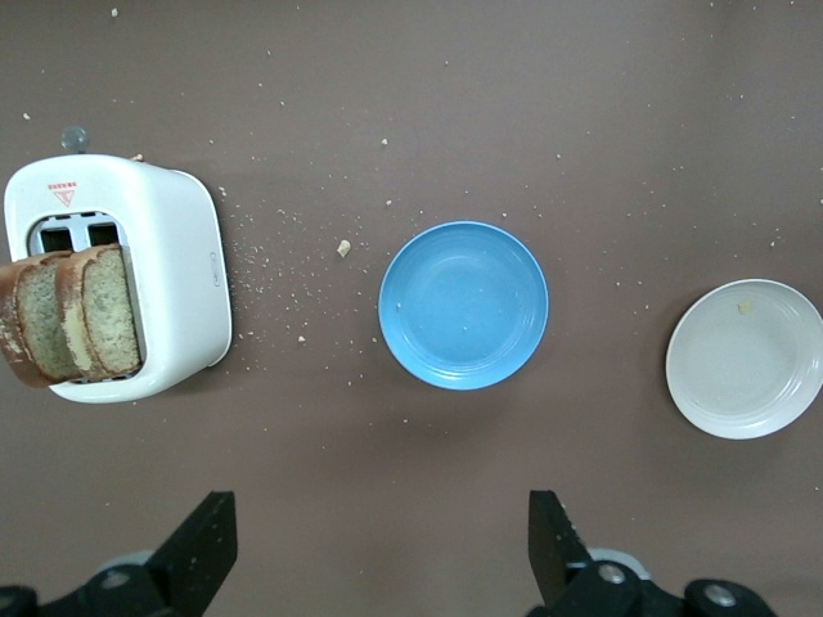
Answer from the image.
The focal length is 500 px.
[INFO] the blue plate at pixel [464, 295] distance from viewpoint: 60 centimeters
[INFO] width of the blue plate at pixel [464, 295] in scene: 20 centimeters
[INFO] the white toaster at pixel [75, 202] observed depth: 43 centimeters
